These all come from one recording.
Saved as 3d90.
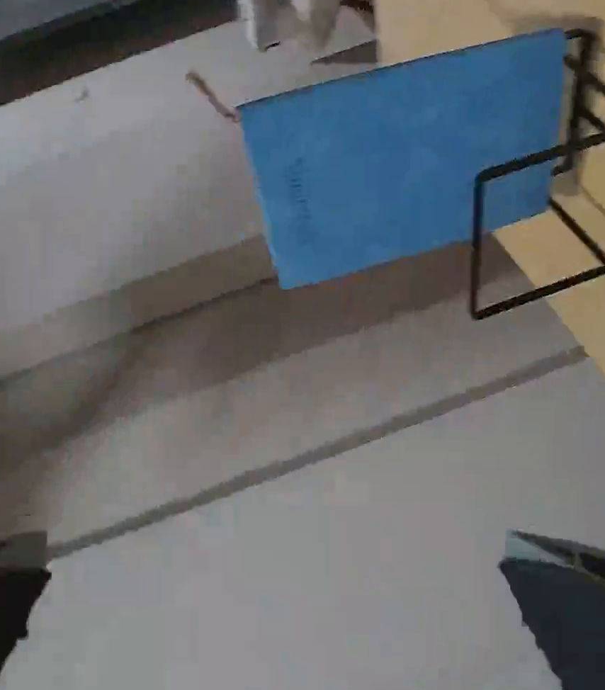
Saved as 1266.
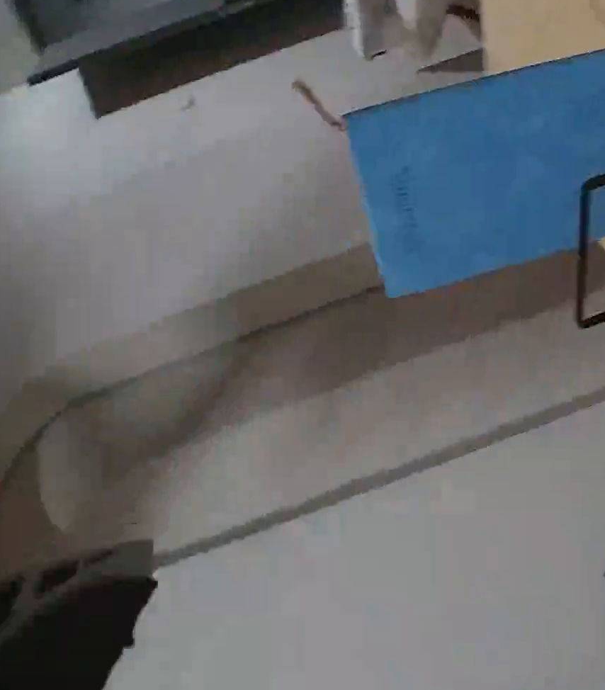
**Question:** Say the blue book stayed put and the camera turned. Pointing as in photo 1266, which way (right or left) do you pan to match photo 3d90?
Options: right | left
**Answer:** right

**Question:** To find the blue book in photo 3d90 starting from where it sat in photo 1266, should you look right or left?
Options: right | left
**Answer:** left

